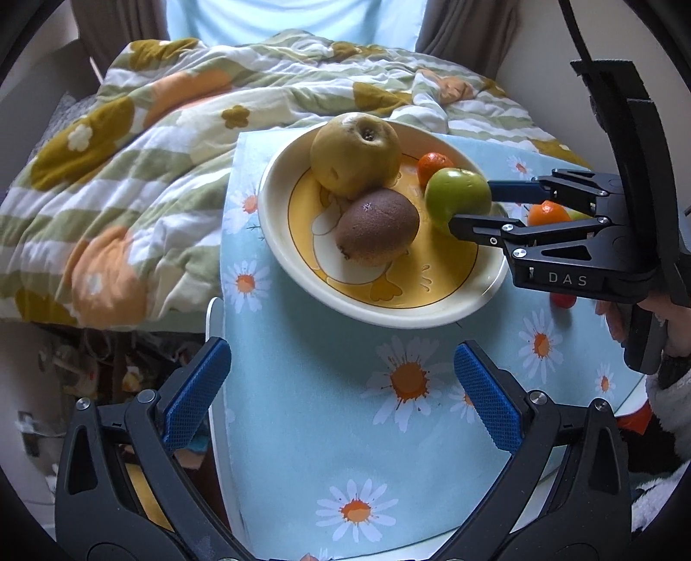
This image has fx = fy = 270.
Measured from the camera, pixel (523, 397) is 6.3 centimetres away.
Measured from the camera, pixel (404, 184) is 23.1 centimetres away.
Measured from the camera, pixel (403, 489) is 12.4 centimetres away.
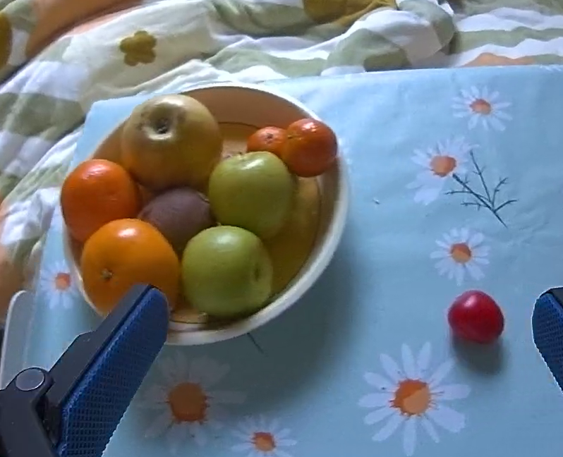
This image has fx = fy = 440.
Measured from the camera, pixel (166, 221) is 26.1 centimetres away.
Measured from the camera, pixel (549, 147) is 30.0 centimetres away.
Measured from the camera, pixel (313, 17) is 67.2 centimetres away.
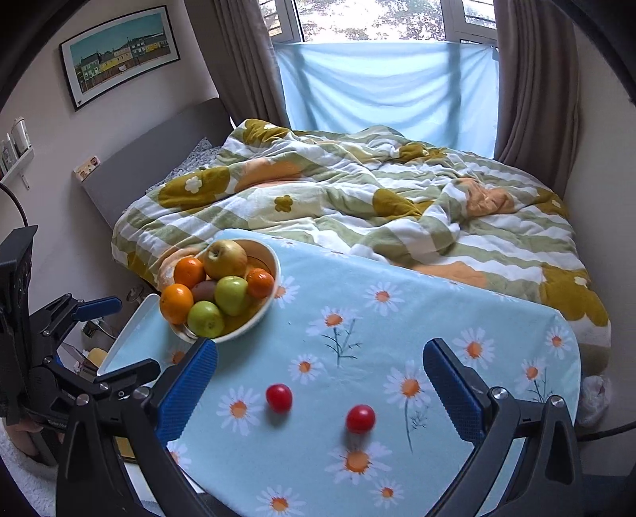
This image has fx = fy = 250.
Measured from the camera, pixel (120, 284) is 106.4 centimetres away.
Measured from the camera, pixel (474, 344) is 25.4 centimetres away.
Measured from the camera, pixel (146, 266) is 83.4 centimetres away.
